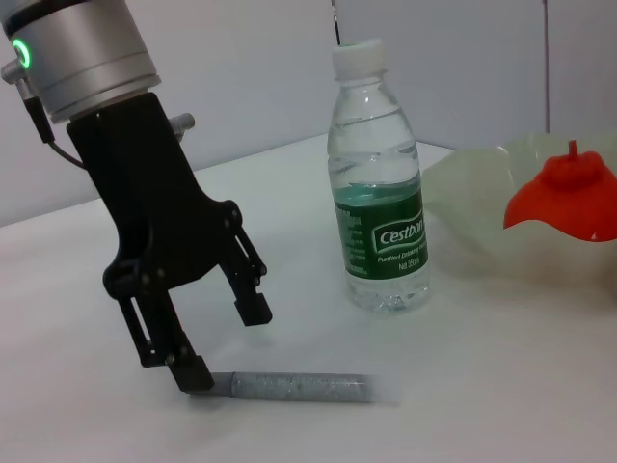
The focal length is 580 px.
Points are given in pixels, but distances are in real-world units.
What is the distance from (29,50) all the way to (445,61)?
53.3cm

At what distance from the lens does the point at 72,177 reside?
2.645 ft

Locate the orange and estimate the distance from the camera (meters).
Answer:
(569, 193), 0.416 meters

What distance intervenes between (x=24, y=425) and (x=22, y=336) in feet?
0.427

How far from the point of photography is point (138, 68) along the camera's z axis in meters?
0.290

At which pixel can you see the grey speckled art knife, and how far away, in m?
(294,389), 0.352 m

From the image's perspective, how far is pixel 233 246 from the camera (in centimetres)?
34.4

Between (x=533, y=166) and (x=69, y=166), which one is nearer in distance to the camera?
(x=533, y=166)

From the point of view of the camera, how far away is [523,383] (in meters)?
0.325

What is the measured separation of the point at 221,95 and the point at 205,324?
498 mm

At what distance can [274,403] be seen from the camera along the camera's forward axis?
0.346 metres

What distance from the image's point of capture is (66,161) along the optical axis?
2.617ft

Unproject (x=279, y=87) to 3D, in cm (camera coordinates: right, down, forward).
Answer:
(-5.5, -22.2, 89.2)

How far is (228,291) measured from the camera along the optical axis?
1.612 ft

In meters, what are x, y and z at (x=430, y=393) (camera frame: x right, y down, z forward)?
(0.065, 0.090, 0.331)

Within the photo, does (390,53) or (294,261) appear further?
(390,53)

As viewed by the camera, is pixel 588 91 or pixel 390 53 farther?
pixel 390 53

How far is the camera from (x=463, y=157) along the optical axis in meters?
0.525

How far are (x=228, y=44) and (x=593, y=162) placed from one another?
0.577m

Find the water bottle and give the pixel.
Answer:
[378,184]
